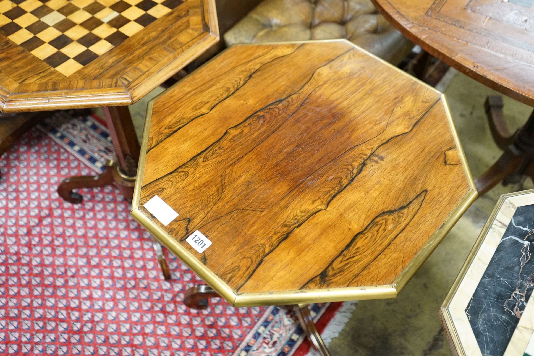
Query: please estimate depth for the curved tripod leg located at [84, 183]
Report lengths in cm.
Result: Depth: 135.1 centimetres.
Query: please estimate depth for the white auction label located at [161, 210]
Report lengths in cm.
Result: Depth: 87.8 centimetres.
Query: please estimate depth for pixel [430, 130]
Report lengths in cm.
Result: Depth: 97.2 centimetres.
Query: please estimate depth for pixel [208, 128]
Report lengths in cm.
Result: Depth: 96.8 centimetres.
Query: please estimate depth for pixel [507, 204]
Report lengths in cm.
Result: Depth: 87.8 centimetres.
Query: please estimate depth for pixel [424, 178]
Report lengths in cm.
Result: Depth: 91.4 centimetres.
